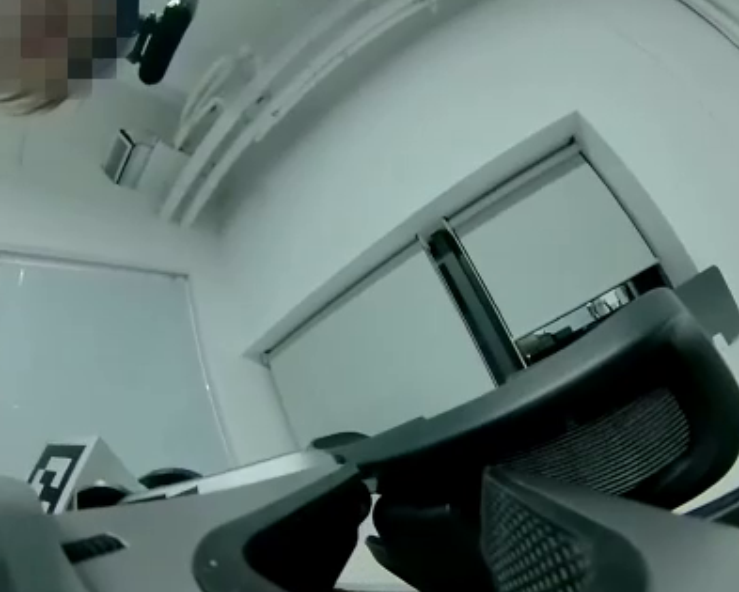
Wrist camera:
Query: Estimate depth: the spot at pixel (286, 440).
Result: 158.0 centimetres
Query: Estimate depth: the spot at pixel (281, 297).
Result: 157.6 centimetres
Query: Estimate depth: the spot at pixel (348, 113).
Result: 149.2 centimetres
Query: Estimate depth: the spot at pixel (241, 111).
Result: 141.0 centimetres
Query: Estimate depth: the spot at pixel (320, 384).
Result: 153.1 centimetres
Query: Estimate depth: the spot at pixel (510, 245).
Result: 109.9 centimetres
